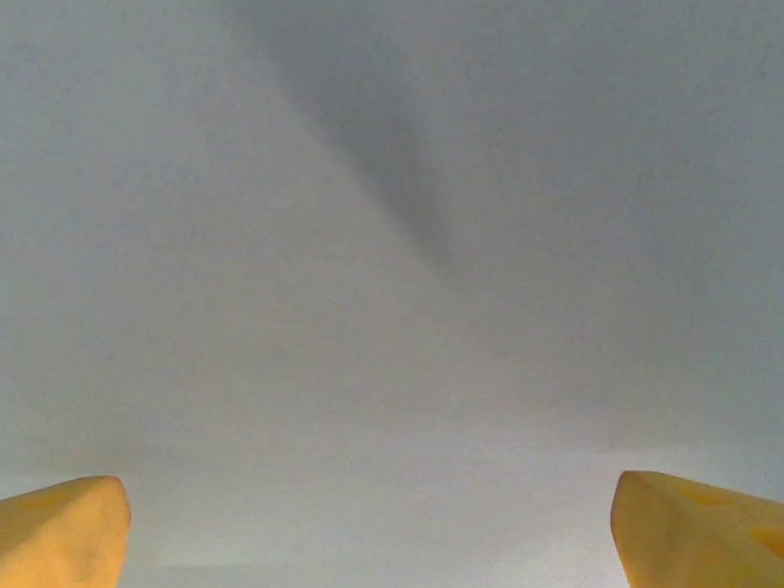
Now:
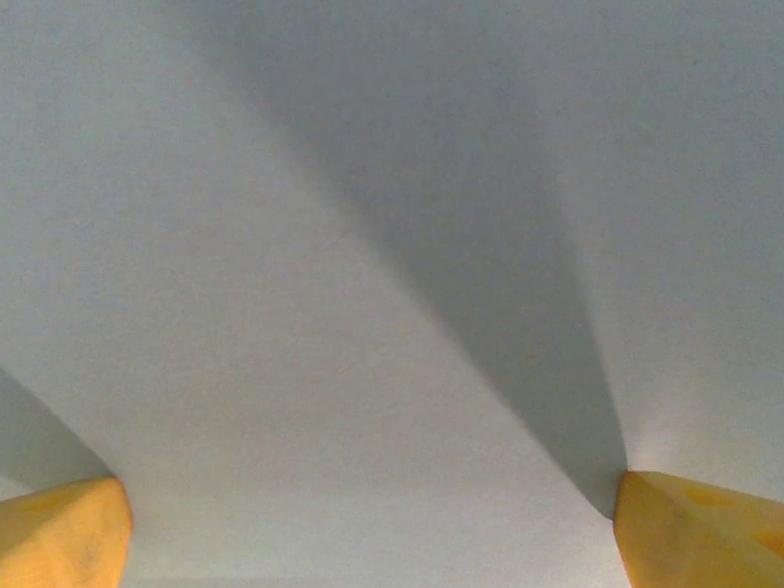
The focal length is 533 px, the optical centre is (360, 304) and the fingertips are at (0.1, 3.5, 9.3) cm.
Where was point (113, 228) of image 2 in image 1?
[116, 229]
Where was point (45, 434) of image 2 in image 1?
[51, 425]
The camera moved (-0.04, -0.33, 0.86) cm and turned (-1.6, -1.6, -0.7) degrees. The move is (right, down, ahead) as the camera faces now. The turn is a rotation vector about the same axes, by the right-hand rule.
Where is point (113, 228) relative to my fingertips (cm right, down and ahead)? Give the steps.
Same point in image 1: (116, 229)
Lens distortion: small
With the camera's turn undone = (116, 229) rotated by (1.6, 1.6, 0.7) degrees = (134, 212)
Shift in x = 134 - 113 = 21 px
Pixels from centre = 134 - 360 = -226 px
Depth = (focal length * move right - pixels from centre * move ahead) / shift = (533 * (-0.04) - (-226) * 0.86) / 21 = (-21.32 - (-194.36)) / 21 = 173.04 / 21 = 8.2 cm
Right of the camera = (x - centre x) * depth / focal length = (113 - 360) * 8.2 / 533 = -3.8 cm
Down from the camera = (y - centre y) * depth / focal length = (228 - 304) * 8.2 / 533 = -1.2 cm
From the fingertips = (right, down, depth) - fingertips = (-3.8, -1.2, 8.2) - (0.1, 3.5, 9.3) = (-3.9, -4.7, -1.1) cm
Would the fingertips close on that exact spot? no
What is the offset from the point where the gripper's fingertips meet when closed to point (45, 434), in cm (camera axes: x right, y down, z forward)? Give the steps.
Same point in image 1: (51, 425)
Lens distortion: small
With the camera's turn undone = (51, 425) rotated by (1.6, 1.6, 0.7) degrees = (71, 404)
Shift in y = 404 - 434 = -30 px
Pixels from centre = 404 - 304 = 100 px
Depth = (focal length * move down - pixels from centre * move ahead) / shift = (533 * (-0.33) - 100 * 0.86) / (-30) = (-175.89 - 86) / (-30) = -261.89 / (-30) = 8.7 cm
Right of the camera = (x - centre x) * depth / focal length = (45 - 360) * 8.7 / 533 = -5.1 cm
Down from the camera = (y - centre y) * depth / focal length = (434 - 304) * 8.7 / 533 = 2.1 cm
From the fingertips = (right, down, depth) - fingertips = (-5.1, 2.1, 8.7) - (0.1, 3.5, 9.3) = (-5.2, -1.4, -0.6) cm
Would the fingertips close on that exact spot? no
